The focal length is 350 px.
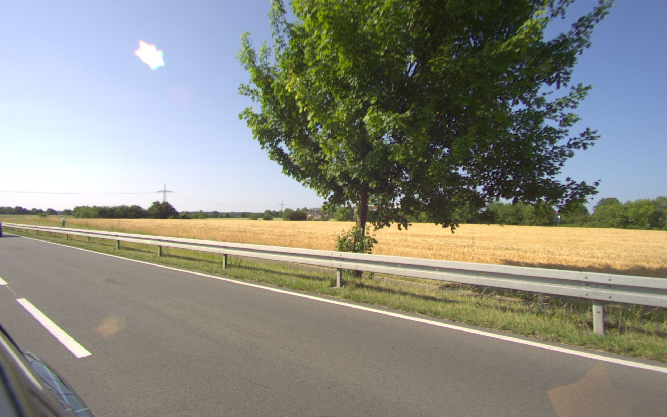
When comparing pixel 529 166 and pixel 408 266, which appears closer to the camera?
pixel 529 166

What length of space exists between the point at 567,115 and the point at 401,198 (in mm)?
4687

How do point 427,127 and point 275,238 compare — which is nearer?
point 427,127

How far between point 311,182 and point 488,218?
5.17 metres

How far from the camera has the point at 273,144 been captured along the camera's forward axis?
29.7 ft

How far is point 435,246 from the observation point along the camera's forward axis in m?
20.9

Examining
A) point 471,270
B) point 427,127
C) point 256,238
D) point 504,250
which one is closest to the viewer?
point 427,127

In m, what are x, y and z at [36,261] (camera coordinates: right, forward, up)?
(-9.48, 11.28, -1.73)

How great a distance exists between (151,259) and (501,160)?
10705mm

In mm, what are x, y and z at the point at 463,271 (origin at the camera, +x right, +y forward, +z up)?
(5611, 14325, -2585)

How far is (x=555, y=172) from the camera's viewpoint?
27.6 ft

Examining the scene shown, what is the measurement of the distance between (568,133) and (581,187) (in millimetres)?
1505

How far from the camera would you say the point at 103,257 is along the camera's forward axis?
1241cm

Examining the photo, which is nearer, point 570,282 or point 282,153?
point 282,153

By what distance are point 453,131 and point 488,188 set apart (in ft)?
6.22

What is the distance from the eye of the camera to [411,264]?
15232 millimetres

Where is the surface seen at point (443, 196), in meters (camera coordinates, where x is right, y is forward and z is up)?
(3.18, 9.58, 0.30)

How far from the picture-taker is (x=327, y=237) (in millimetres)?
26074

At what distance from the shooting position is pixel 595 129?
26.8 feet

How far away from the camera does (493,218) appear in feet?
29.7

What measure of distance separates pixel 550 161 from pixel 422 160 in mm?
3677

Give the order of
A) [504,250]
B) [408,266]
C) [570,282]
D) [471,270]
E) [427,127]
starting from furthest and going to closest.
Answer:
[504,250] > [408,266] > [471,270] > [570,282] > [427,127]

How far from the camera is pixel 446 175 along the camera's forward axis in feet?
22.2
